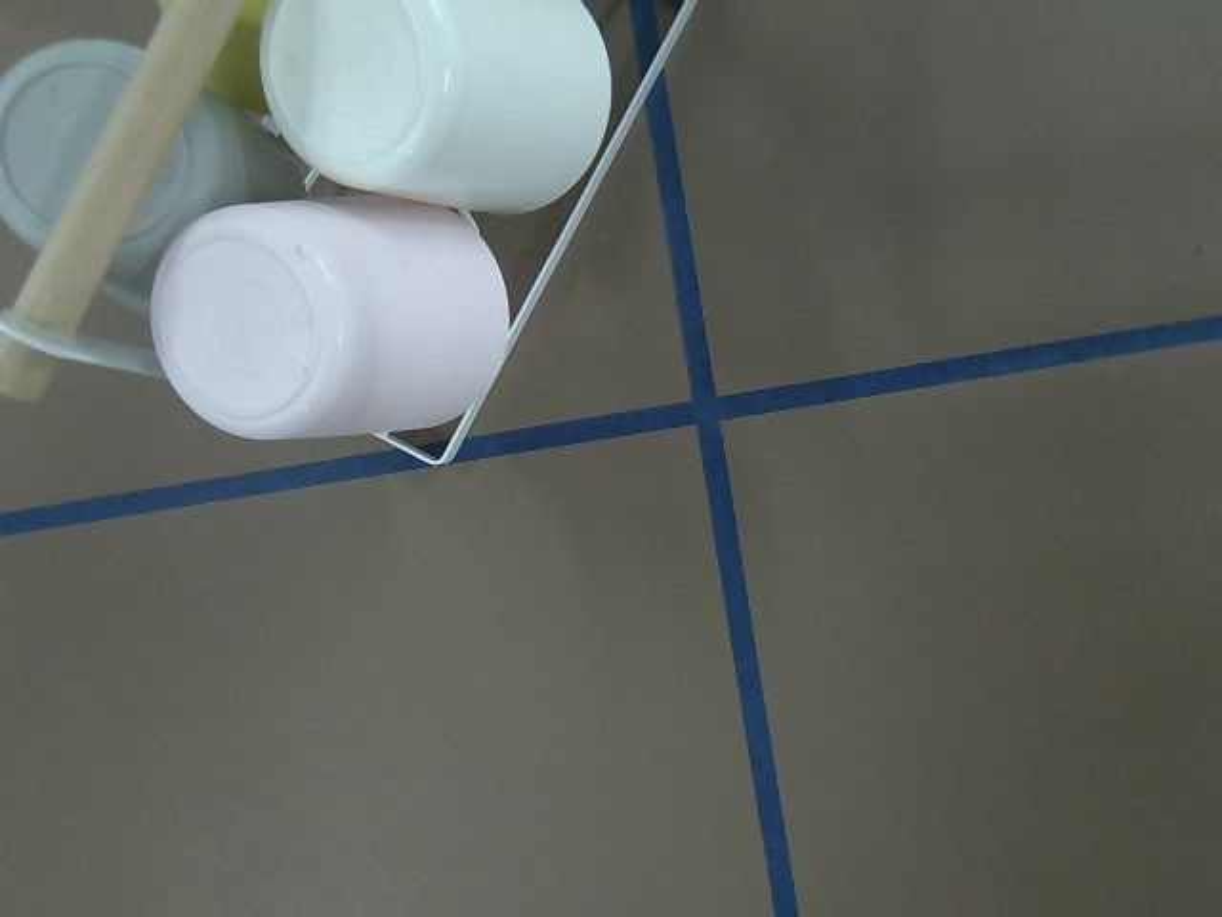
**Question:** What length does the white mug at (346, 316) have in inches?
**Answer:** 3.9

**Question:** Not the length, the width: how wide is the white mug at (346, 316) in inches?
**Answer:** 2.3

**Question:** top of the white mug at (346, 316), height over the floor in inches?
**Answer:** 6.5

